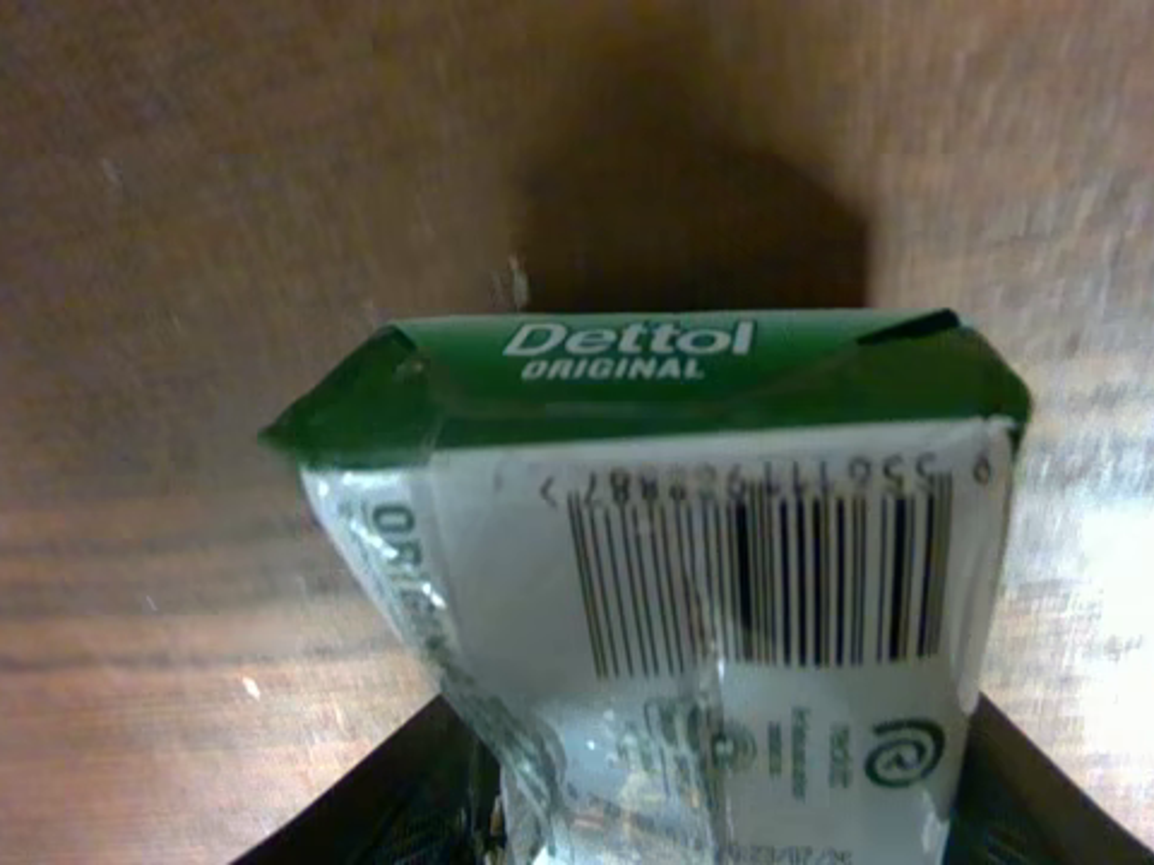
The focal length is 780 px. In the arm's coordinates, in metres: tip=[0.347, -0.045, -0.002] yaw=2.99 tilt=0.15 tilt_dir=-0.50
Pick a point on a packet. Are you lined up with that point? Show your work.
Packet: pixel (662, 508)
Going straight down, the gripper lands at: (681, 672)
Offset right in the image ~ 0.003 m
Offset up in the image ~ 0.043 m
Image right, in the arm's axes = (cos(yaw), sin(yaw)) = (cos(2.99), sin(2.99)) = (-0.989, 0.151)
Image up, in the arm's axes = (-sin(yaw), cos(yaw)) = (-0.151, -0.989)
Move = offset right * image right + offset up * image up = 0.003 * (-0.989, 0.151) + 0.043 * (-0.151, -0.989) = (-0.009, -0.042) m
New position = tip + move = (0.347, -0.045) + (-0.009, -0.042) = (0.338, -0.087) m
Length of the move = sqrt((-0.009)**2 + (-0.042)**2) = 0.043 m
Lined up (within 0.02 m)? 0.043 >= 0.02, so no
